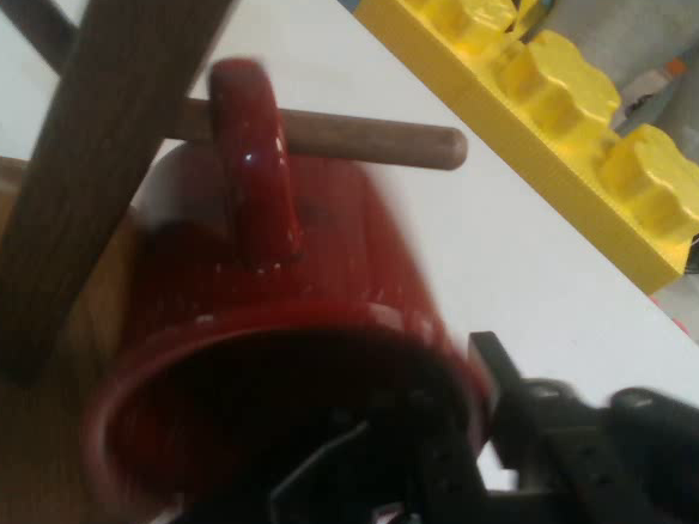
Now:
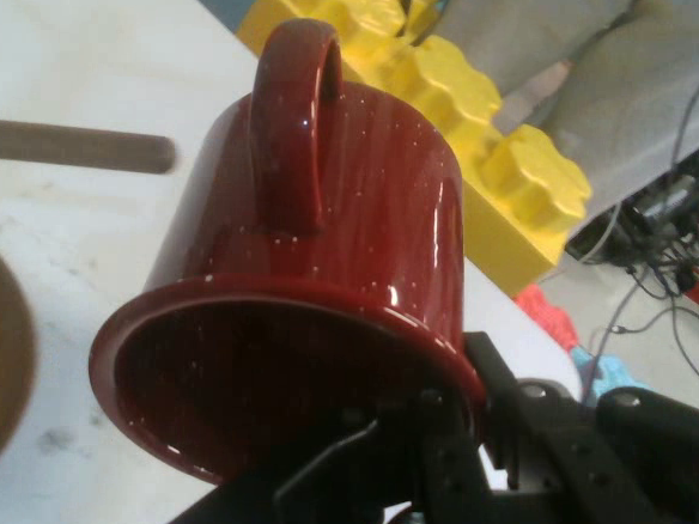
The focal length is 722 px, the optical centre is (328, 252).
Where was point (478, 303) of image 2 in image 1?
[628, 314]
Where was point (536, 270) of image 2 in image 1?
[663, 279]
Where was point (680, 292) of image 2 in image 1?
out of view
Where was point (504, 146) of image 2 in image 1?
[625, 147]
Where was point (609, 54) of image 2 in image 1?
out of view
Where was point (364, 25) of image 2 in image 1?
[477, 19]
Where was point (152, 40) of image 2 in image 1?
[288, 32]
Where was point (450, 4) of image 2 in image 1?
out of view
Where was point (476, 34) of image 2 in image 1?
[592, 28]
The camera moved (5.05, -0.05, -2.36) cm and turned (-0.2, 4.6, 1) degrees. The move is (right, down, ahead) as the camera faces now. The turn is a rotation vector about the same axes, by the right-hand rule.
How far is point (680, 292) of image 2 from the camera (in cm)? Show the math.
In image 1: out of view, so can't triangulate
Depth ≈ 207.5 cm
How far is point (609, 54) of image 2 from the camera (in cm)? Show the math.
In image 1: out of view, so can't triangulate
Depth ≈ 86.2 cm
